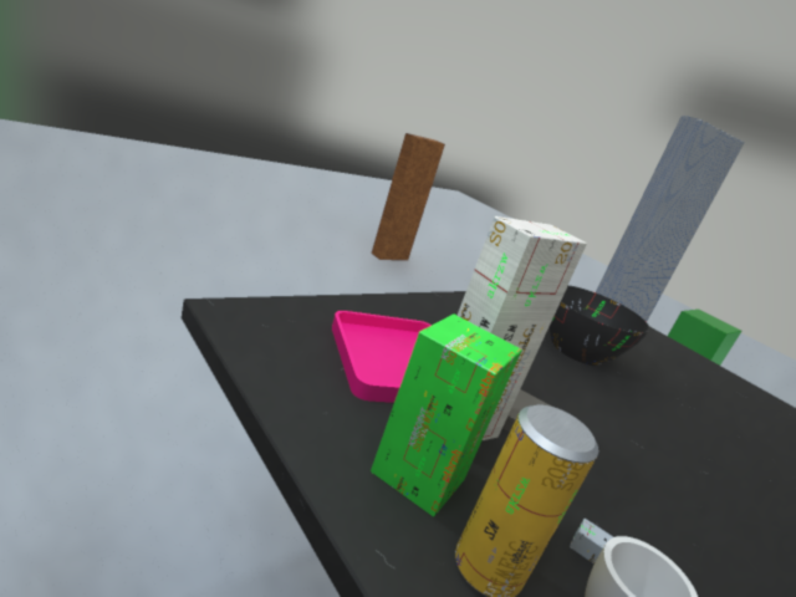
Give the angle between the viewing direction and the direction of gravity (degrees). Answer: 68
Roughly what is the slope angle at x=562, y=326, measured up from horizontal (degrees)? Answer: 68
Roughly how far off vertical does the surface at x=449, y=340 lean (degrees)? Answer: 89
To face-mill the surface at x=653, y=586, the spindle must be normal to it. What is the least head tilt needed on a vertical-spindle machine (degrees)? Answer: 84
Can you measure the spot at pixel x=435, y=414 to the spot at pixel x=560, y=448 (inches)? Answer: 4.2
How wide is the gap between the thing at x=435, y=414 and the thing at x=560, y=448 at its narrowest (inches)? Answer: 1.1
